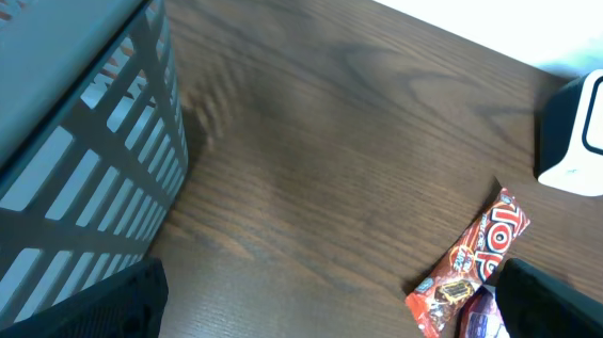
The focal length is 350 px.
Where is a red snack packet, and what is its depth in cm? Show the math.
Pixel: (472, 259)
Endpoints: (417, 323), (515, 202)
Apparent size = √((515 - 417)² + (323 - 202)²) = 156 px
Real size ≈ 16.2 cm
Depth = focal length × real size / apparent size = 350 × 16.2 / 156 = 36.3 cm
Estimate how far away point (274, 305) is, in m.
0.314
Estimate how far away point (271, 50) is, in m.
0.399
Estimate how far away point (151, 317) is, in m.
0.088
